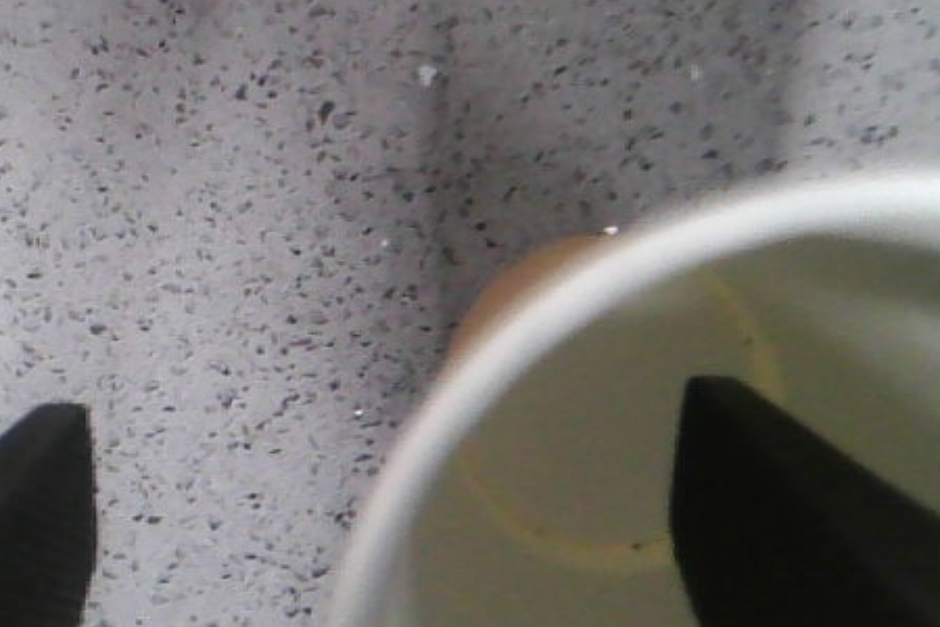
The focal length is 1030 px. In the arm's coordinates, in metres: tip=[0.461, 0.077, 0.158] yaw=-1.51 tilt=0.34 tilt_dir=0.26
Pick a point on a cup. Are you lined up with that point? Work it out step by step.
Cup: pixel (512, 609)
Spot straight below the gripper: (401, 335)
Error right in the image ~ 0.022 m
Error up in the image ~ -0.050 m
Image right, in the arm's axes = (cos(yaw), sin(yaw)) = (cos(-1.51), sin(-1.51)) = (0.061, -0.998)
Image up, in the arm's axes = (-sin(yaw), cos(yaw)) = (0.998, 0.061)
Move = error right * image right + error up * image up = 0.022 * (0.061, -0.998) + (-0.050) * (0.998, 0.061) = (-0.049, -0.025) m
Goal = tip + move = (0.461, 0.077) + (-0.049, -0.025) = (0.412, 0.052) m
Length of the move = sqrt((-0.049)**2 + (-0.025)**2) = 0.055 m
Lined up (within 0.02 m)? 0.055 >= 0.02, so no
